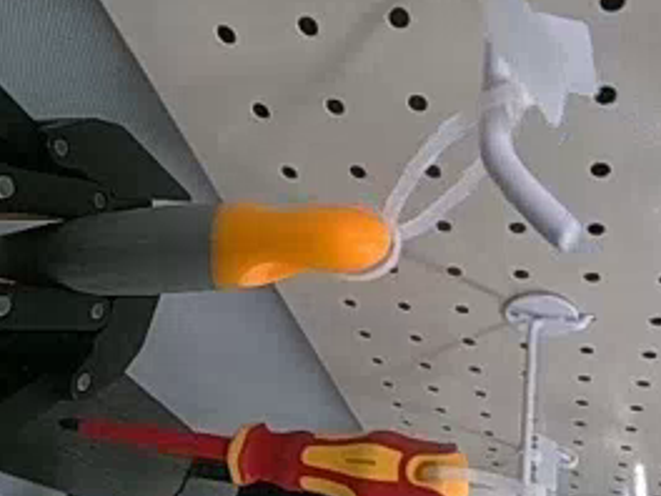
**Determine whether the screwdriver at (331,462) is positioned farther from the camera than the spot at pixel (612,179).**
yes

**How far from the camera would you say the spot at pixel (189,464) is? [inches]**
24.8

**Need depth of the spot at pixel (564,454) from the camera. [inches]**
13.6

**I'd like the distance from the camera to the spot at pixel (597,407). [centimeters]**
28.9

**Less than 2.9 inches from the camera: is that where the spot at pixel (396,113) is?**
no

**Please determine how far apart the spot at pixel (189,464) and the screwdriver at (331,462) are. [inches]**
18.4

